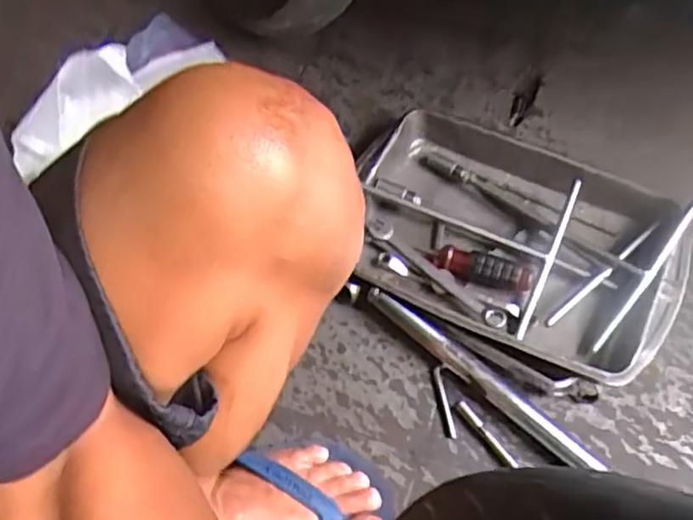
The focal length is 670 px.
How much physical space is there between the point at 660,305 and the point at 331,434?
0.356 meters

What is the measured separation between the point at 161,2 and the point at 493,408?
2.539ft

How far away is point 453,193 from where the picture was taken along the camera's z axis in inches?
31.37

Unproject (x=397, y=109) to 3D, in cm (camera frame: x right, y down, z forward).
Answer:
(6.6, -19.4, 86.1)

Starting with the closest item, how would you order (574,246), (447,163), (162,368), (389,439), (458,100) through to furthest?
(162,368)
(389,439)
(574,246)
(447,163)
(458,100)

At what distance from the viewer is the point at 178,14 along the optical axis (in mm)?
1010

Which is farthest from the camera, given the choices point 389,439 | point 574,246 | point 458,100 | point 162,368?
point 458,100

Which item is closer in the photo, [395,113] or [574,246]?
[574,246]

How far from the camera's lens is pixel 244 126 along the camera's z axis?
0.879 feet

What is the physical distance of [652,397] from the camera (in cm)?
67.0

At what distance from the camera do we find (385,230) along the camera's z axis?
74.4 centimetres

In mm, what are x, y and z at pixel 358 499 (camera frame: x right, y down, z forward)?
(11, 216, 600)

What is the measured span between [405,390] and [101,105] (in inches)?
18.79

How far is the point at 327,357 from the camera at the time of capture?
71.2 cm

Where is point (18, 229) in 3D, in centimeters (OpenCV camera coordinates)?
(-12.5, -1.2, 25.4)

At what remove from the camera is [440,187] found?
2.642 feet

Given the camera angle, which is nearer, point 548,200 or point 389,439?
point 389,439

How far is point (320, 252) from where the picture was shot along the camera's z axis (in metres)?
0.316

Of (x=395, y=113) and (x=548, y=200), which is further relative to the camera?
(x=395, y=113)

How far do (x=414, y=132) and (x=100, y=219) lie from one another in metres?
0.596

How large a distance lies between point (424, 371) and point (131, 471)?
440 mm

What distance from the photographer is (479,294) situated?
71.6 cm

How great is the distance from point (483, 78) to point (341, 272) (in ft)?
2.106
